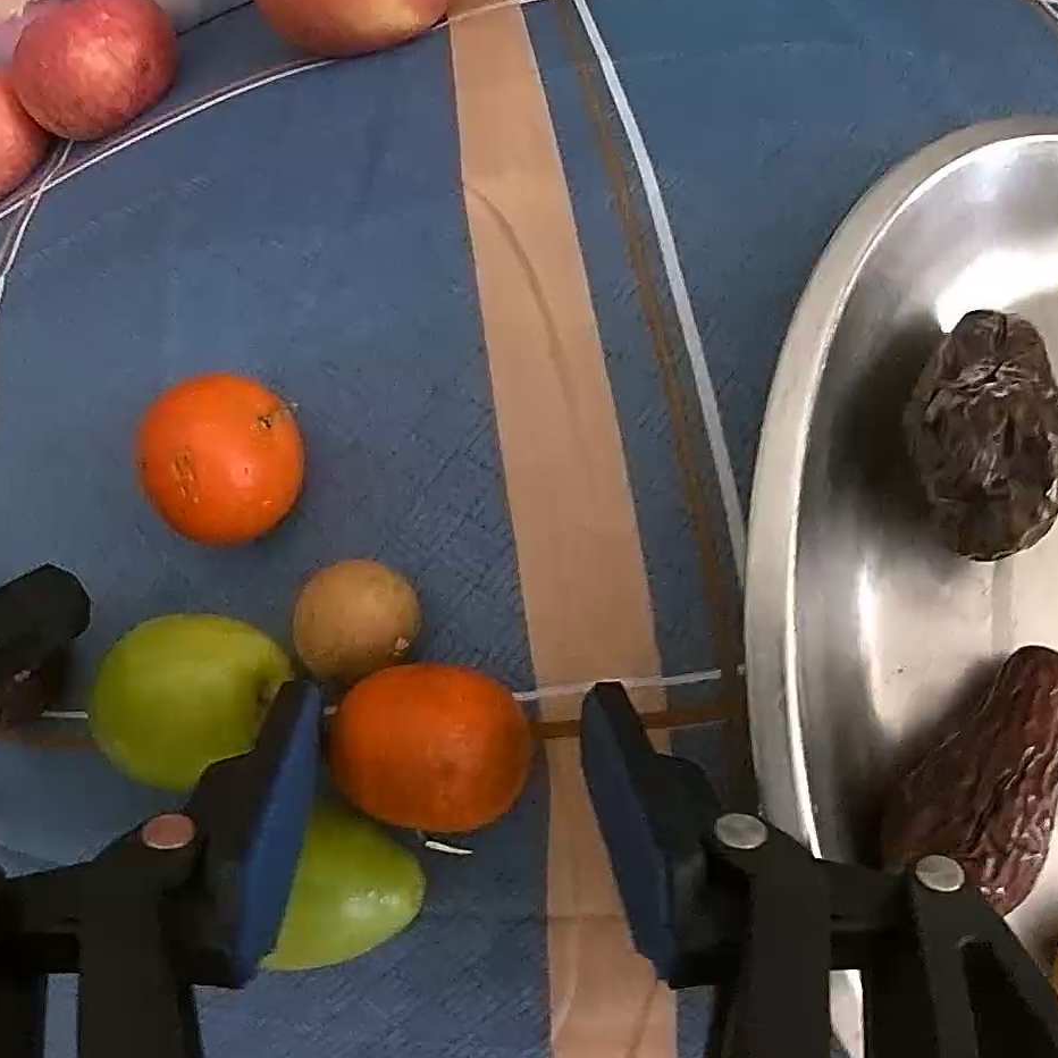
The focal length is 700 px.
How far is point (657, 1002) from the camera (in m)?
0.109
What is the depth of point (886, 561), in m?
0.116
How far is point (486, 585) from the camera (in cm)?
14.3
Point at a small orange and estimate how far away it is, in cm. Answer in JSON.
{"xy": [218, 451], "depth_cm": 13.7}
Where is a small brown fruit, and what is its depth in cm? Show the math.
Location: (357, 620)
Edge pixels: (294, 643), (415, 593)
Size in the image = √((415 − 294)² + (643 − 593)²) = 131 px
True size ≈ 2.5 cm
Depth = focal length × true size ÷ size in the image = 700 × 2.5 ÷ 131 = 13.4 cm
